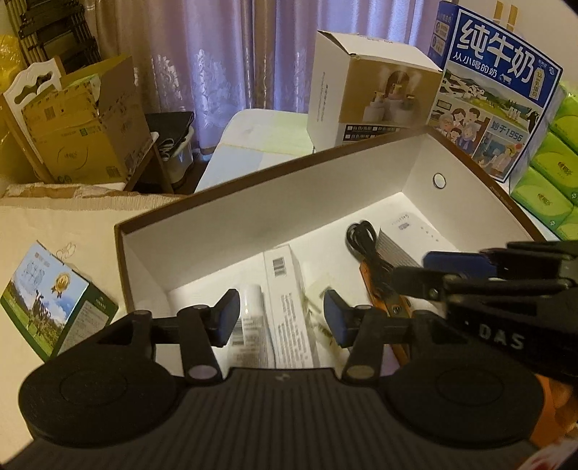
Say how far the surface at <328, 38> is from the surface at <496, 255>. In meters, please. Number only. 0.297
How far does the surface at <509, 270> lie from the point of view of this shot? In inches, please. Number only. 4.7
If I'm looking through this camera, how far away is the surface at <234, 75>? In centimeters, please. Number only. 118.8
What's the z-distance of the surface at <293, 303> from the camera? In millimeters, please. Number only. 215
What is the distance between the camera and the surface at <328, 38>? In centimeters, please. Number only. 26.8
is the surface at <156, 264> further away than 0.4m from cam No
